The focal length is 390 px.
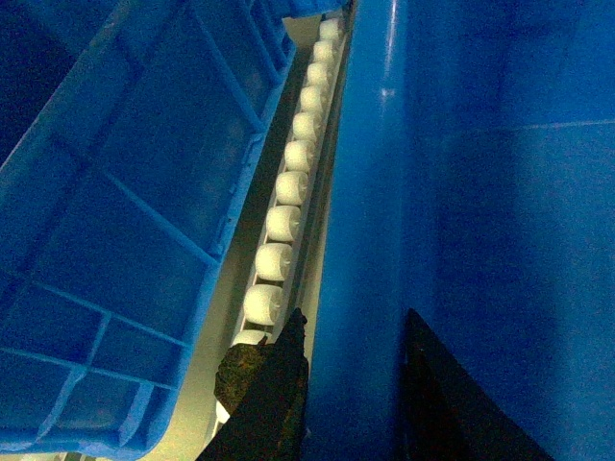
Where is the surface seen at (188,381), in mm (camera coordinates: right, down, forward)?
(-88, 99, 268)

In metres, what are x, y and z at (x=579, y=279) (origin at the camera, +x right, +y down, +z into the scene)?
(0.150, 0.023, 0.219)

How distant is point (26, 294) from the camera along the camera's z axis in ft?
0.553

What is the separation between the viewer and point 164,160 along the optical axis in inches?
9.69

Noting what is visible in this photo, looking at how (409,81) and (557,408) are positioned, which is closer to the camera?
(409,81)

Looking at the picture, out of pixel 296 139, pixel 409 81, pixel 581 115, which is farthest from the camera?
pixel 296 139

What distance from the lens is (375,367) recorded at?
2.93 inches

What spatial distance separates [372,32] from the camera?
0.105 m

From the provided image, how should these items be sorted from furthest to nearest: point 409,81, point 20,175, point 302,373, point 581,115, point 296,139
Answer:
point 296,139
point 581,115
point 20,175
point 409,81
point 302,373

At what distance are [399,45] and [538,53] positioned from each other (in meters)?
0.150

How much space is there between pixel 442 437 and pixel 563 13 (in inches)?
8.23

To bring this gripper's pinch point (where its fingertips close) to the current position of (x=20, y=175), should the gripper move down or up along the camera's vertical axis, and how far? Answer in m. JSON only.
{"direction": "up", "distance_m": 0.050}

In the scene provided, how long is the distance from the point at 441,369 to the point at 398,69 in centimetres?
7.4

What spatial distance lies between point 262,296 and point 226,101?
0.164 metres

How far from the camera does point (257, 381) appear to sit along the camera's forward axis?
2.95 inches

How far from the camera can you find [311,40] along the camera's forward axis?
0.420 m

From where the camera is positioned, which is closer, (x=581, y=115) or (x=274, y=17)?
(x=581, y=115)

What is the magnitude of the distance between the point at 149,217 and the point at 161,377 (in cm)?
10.7

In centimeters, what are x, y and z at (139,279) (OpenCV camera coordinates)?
(-10.5, 2.4, 23.1)

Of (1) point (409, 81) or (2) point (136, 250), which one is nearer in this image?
(1) point (409, 81)

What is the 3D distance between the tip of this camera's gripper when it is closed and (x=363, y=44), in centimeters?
7.5

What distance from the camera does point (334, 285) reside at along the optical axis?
0.265 feet

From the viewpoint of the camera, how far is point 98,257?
0.664 feet

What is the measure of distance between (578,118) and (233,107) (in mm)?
255

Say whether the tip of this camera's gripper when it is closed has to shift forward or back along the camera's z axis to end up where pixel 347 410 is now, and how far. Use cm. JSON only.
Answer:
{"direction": "back", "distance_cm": 2.9}

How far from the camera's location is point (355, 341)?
0.250 ft

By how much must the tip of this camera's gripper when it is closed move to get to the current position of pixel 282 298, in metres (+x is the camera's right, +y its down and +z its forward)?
(-0.033, 0.021, 0.184)
